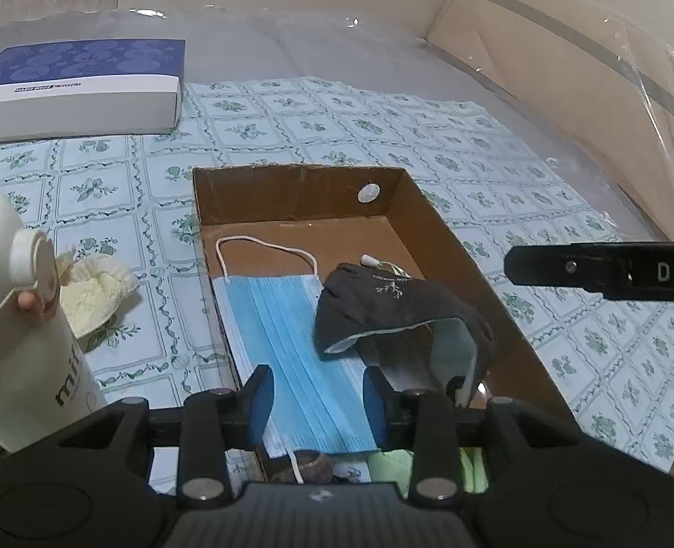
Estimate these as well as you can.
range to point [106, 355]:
24.7 centimeters.
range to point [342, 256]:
38.0 centimeters.
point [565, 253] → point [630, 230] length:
81.5 centimeters.
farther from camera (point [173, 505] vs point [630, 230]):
Point [630, 230].
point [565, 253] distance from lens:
16.6 centimeters.
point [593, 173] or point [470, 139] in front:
Point [470, 139].
